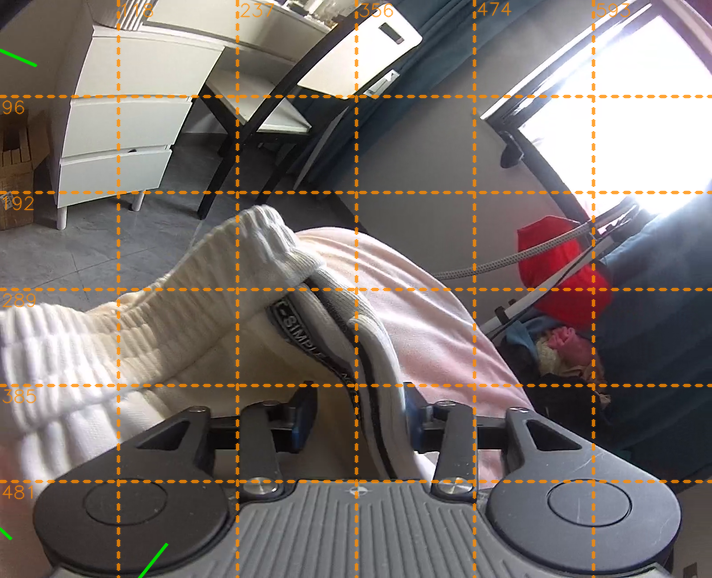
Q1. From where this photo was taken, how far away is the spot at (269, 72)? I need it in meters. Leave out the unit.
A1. 1.026

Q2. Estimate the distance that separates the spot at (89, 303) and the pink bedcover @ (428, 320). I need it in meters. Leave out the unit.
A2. 0.846

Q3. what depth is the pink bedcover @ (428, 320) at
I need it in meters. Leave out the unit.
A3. 0.350

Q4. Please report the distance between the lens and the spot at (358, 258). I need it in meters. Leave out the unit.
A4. 0.355

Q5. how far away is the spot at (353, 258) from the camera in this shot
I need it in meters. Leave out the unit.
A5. 0.347

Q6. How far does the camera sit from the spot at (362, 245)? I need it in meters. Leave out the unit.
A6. 0.379

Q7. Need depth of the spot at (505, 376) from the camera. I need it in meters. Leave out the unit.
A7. 0.392

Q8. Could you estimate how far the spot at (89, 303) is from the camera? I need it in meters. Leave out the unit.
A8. 0.664

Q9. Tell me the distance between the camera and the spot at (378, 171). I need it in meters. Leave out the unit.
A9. 1.484

